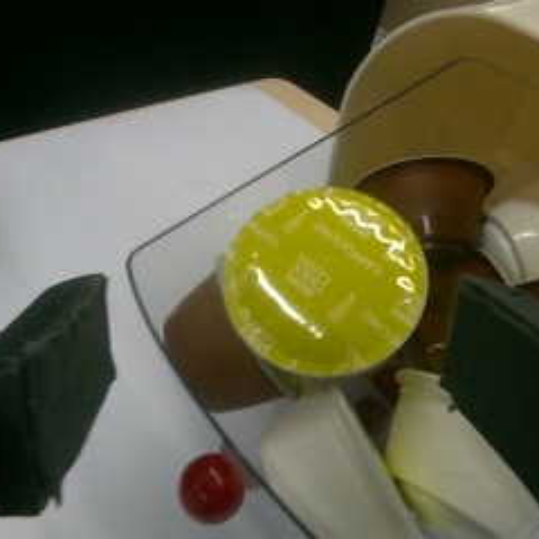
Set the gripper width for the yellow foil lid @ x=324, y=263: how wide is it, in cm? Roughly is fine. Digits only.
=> 5
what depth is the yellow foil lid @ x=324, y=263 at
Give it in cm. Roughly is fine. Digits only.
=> 13
